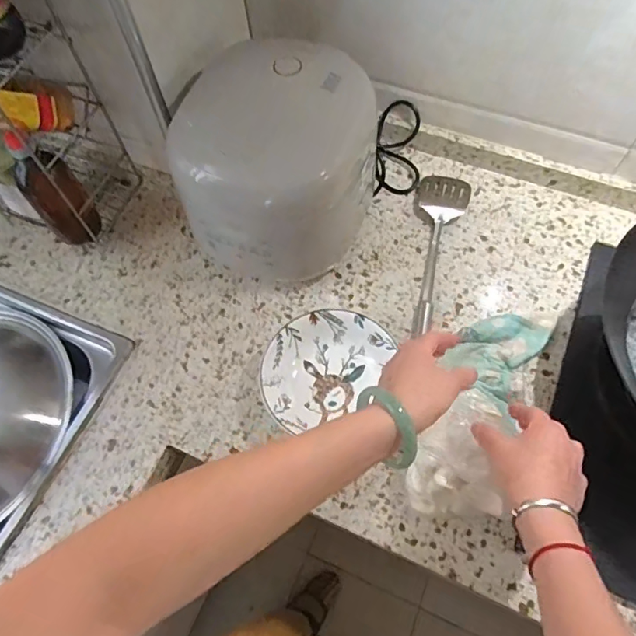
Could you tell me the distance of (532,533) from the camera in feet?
1.15

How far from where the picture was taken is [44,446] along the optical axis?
0.60 meters

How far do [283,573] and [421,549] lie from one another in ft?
2.68

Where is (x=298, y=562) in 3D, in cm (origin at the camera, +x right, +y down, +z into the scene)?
(-4.9, 62.7, 125.7)

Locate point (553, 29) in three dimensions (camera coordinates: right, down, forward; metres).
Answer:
(0.289, -0.354, 0.600)

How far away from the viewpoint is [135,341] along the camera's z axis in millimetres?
671

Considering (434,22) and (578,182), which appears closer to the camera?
(434,22)

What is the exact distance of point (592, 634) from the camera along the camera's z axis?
28.4 centimetres

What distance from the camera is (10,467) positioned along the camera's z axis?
0.59m

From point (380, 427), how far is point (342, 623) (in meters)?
1.11

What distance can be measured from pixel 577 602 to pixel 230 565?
0.700 feet

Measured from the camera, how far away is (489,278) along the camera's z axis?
2.290ft

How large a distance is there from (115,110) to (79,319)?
0.29m

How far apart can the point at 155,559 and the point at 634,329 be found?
537 mm

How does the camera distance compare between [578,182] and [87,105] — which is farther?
[578,182]

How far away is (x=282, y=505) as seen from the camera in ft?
1.03

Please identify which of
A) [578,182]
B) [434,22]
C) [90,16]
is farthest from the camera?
[578,182]

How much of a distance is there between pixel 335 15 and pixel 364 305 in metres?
0.42

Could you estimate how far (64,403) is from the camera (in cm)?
63.7

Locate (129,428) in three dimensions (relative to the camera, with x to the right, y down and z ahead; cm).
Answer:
(-23.8, 13.9, 61.8)

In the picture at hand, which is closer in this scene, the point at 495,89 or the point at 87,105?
the point at 87,105

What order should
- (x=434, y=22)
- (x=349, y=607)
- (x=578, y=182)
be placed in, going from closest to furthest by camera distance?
(x=434, y=22) → (x=578, y=182) → (x=349, y=607)

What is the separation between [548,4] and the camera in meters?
0.58
